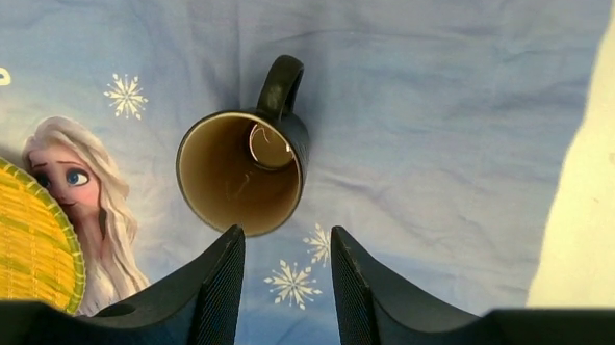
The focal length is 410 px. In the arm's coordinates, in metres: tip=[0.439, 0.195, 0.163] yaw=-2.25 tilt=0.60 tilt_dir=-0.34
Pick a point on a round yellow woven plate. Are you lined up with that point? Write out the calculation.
Round yellow woven plate: at (19, 250)
Going straight down, the gripper lands at: (333, 151)
Gap right in the image: about -0.279 m
Gap up in the image: about -0.105 m
Image right, in the arm's axes = (cos(yaw), sin(yaw)) = (cos(-2.25), sin(-2.25)) = (-0.628, -0.778)
Image up, in the arm's axes = (-sin(yaw), cos(yaw)) = (0.778, -0.628)
Move = gap right * image right + gap up * image up = -0.279 * (-0.628, -0.778) + (-0.105) * (0.778, -0.628) = (0.094, 0.283) m
Goal = tip + move = (0.439, 0.195) + (0.094, 0.283) = (0.533, 0.478) m
Length of the move = sqrt(0.094^2 + 0.283^2) = 0.298 m
Lined up (within 0.02 m)? 0.298 >= 0.02, so no
